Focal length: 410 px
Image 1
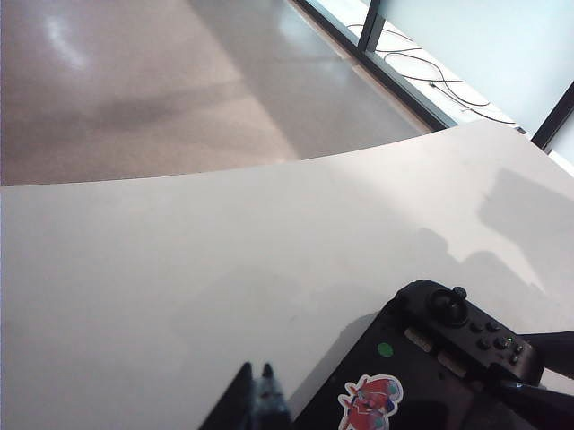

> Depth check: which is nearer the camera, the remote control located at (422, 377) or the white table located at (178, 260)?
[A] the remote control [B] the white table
A
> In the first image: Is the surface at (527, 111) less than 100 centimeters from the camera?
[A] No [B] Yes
A
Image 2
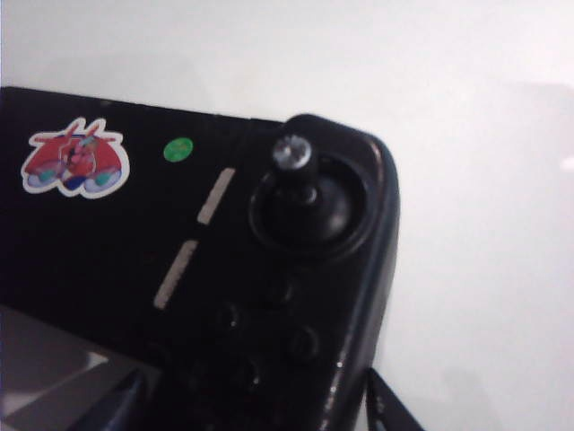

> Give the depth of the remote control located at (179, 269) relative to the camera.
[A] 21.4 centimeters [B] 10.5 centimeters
B
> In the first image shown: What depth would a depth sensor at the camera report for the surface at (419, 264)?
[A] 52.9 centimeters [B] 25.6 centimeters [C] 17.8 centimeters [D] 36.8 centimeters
D
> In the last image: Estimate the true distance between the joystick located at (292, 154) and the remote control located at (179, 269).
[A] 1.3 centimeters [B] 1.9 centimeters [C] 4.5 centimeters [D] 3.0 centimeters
C
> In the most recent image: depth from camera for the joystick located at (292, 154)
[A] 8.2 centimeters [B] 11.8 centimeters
A
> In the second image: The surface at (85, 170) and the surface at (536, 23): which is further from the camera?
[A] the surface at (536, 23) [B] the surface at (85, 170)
A
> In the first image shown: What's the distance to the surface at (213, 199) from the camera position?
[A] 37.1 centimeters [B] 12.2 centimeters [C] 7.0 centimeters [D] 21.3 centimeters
A
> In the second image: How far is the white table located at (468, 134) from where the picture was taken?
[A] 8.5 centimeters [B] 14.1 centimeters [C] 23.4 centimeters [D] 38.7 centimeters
B
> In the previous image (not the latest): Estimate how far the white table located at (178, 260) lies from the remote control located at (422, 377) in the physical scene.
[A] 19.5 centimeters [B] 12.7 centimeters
A
